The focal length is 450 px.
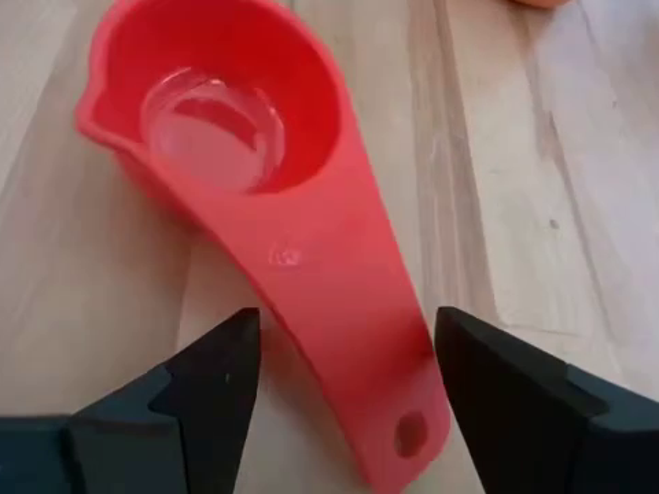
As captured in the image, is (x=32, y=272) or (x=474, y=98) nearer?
(x=32, y=272)

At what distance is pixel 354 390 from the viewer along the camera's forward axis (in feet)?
0.32

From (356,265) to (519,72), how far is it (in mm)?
153

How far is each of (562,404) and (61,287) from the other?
10.0 centimetres

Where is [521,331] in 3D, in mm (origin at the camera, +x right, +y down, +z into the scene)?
(58, 26, 139)

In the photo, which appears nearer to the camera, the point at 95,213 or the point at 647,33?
the point at 95,213

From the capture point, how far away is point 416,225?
0.466ft

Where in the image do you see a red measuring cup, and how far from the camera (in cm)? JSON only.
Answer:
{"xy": [221, 111], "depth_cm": 12.1}

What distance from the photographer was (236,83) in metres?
0.12

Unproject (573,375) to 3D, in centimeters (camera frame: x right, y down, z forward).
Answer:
(3.8, 2.0, 7.2)

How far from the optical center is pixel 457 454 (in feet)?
0.38

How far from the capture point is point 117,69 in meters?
0.10

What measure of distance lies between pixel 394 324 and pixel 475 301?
45mm

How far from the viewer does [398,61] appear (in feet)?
0.57

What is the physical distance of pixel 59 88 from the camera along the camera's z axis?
0.12 metres

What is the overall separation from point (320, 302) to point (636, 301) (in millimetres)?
131

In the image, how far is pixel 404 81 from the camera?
0.561 feet

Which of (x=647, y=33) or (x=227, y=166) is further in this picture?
(x=647, y=33)
